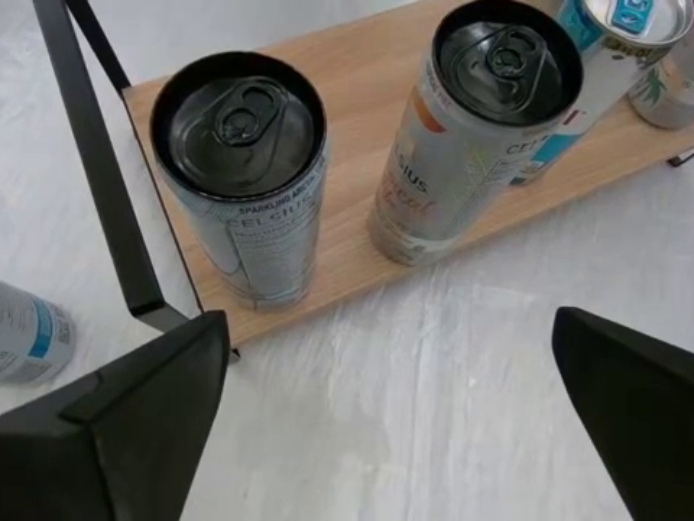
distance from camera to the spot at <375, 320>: 13.1 inches
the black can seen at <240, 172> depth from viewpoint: 5.6 inches
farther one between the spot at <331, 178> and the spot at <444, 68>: the spot at <331, 178>
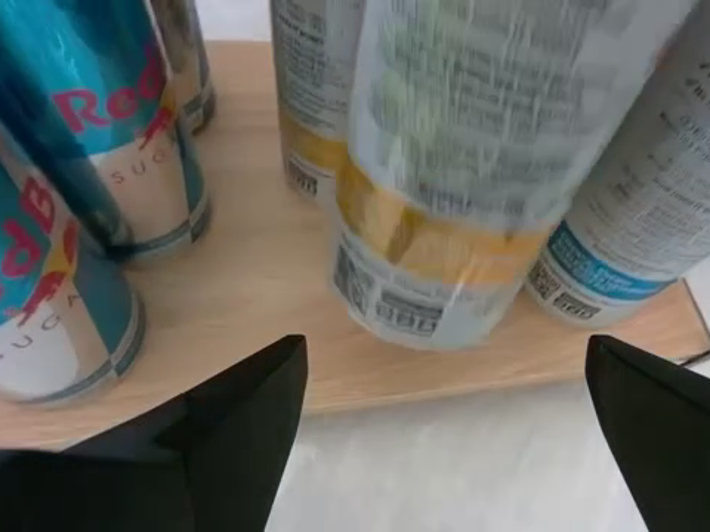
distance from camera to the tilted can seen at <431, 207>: 3.9 inches
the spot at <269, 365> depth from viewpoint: 3.5 inches
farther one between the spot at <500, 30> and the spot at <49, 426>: the spot at <49, 426>
